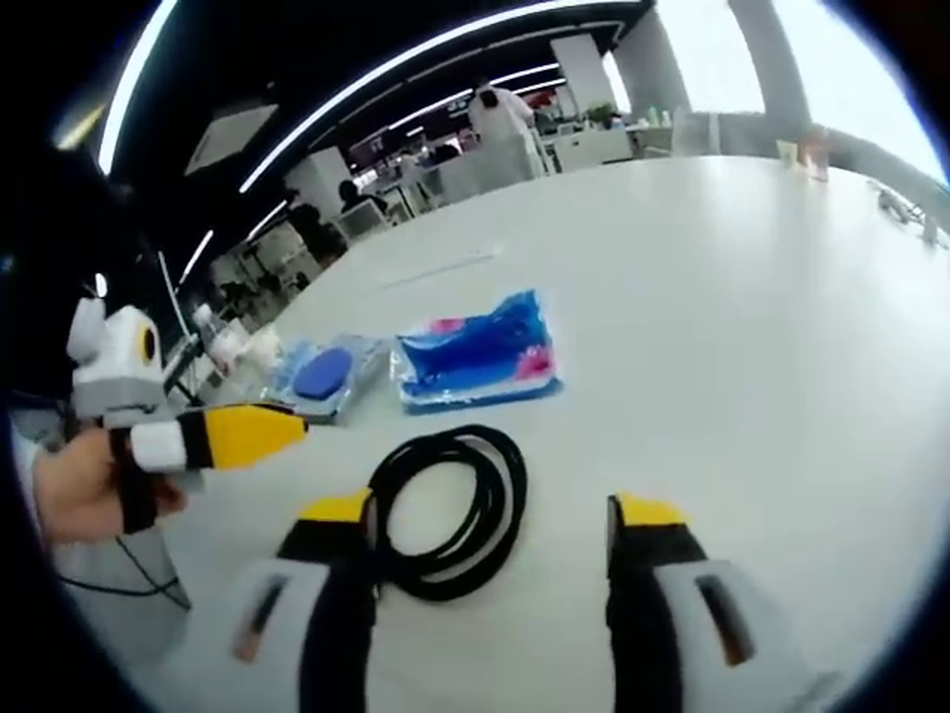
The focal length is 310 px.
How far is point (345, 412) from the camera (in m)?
0.284
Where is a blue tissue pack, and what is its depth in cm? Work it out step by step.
Pixel: (483, 360)
Opposite edges: (398, 384), (550, 338)
Apparent size = sqrt((550 - 398)**2 + (384 - 338)**2) = 159 px
Physical size ~ 12.9 cm
Depth = focal length * physical size / apparent size = 310 * 12.9 / 159 = 25.2 cm
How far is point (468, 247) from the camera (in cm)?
51.4
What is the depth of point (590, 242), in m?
0.366
